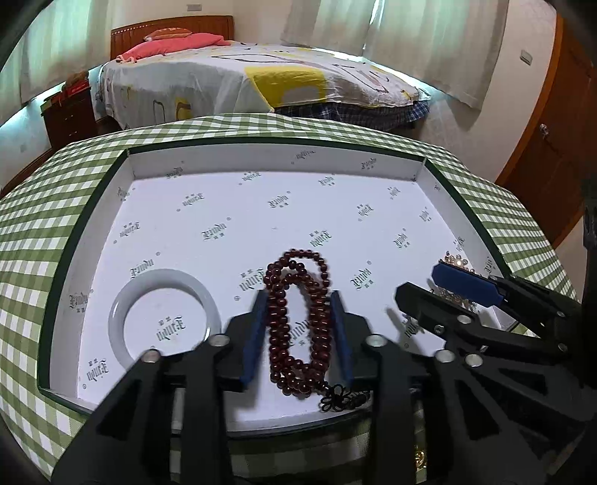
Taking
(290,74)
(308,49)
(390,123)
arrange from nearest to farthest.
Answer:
(290,74) → (390,123) → (308,49)

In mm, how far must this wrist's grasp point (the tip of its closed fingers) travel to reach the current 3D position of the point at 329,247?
51

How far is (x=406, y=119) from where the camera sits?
3.547 ft

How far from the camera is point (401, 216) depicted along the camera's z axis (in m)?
0.205

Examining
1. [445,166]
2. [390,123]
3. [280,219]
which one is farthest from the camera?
[390,123]

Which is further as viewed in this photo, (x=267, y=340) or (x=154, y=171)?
(x=154, y=171)

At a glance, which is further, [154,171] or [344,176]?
[344,176]

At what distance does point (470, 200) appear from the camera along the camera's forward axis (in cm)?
27.7

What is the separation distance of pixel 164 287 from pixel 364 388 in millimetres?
122

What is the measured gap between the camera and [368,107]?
662 mm

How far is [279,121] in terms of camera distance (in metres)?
0.341

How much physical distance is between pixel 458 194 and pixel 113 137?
0.460 meters

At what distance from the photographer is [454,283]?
13.5 centimetres

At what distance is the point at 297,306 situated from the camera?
0.132 metres

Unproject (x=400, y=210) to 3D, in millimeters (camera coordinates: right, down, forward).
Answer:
(101, -30, 212)

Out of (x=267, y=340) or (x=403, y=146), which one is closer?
(x=267, y=340)

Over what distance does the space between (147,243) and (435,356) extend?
0.180m

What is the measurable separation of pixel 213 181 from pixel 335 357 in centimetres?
17.2

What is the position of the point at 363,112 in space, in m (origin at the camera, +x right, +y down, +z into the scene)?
(0.219, -0.432, 0.666)

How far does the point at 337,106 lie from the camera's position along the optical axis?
0.522 meters

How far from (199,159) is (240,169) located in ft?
0.134

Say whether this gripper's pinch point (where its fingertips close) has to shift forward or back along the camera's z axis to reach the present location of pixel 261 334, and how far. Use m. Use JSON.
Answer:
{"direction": "back", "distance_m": 0.039}

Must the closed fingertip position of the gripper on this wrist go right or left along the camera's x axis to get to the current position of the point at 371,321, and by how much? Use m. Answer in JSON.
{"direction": "right", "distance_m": 0.045}

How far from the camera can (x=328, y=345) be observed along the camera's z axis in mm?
109

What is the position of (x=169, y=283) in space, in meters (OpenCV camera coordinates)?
(-0.078, 0.026, 0.122)

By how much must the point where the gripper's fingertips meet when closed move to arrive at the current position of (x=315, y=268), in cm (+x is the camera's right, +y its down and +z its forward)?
(1.1, -1.7, 1.9)

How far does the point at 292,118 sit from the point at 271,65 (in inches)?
6.18
